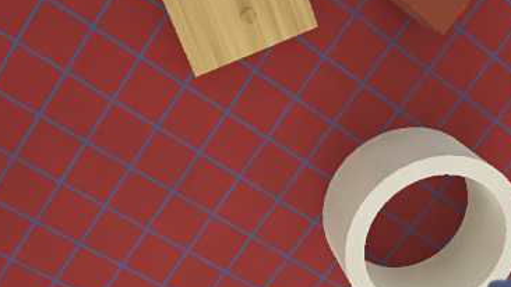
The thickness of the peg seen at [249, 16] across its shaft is 0.7 centimetres.
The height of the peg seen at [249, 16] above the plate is 1.0 centimetres.
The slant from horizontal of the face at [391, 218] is 0 degrees.
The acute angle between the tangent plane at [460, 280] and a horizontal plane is 90 degrees.
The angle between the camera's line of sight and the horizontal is 70 degrees.
